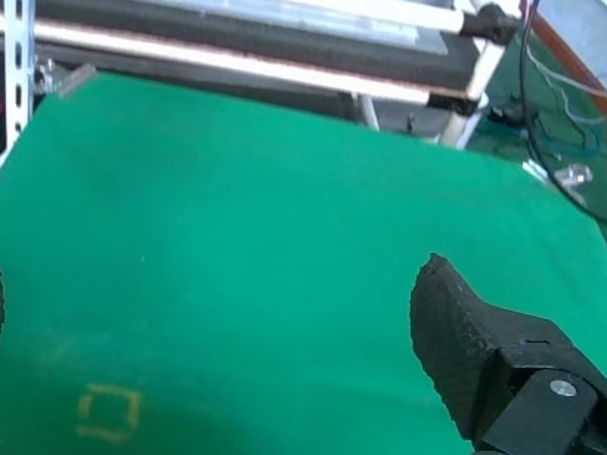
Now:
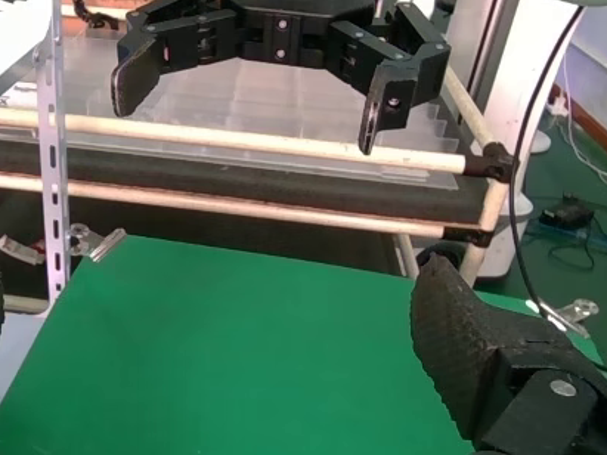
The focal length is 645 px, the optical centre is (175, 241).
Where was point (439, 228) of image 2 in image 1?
[424, 93]
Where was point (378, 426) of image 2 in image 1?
[383, 276]
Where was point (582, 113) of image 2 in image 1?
[536, 15]
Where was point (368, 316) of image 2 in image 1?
[366, 168]
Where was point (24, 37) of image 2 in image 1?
out of view
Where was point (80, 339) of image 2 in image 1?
[50, 175]
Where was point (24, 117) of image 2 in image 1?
out of view
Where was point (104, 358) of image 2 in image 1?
[79, 196]
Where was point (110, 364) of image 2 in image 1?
[86, 203]
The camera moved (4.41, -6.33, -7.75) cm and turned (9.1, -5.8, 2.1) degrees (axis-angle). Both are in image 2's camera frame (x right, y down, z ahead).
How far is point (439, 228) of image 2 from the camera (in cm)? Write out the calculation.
In image 1: (424, 93)
Lens distortion: small
Corrected for the turn = (424, 93) rotated by (-9.1, 5.8, -2.1) degrees = (491, 183)
Parallax in x = 491 - 439 = 52 px
Pixels from centre = 491 - 175 = 316 px
Depth = (focal length * move right - pixels from centre * move ahead) / parallax = (645 * 4.41 - 316 * (-7.75)) / 52 = (2844.45 - (-2449)) / 52 = 5293.45 / 52 = 101.8 cm
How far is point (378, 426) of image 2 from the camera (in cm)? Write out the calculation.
In image 1: (383, 276)
Lens distortion: small
Corrected for the turn = (383, 276) rotated by (-9.1, 5.8, -2.1) degrees = (466, 375)
Parallax in x = 466 - 378 = 88 px
Pixels from centre = 466 - 175 = 291 px
Depth = (focal length * move right - pixels from centre * move ahead) / parallax = (645 * 4.41 - 291 * (-7.75)) / 88 = (2844.45 - (-2255.25)) / 88 = 5099.7 / 88 = 58.0 cm
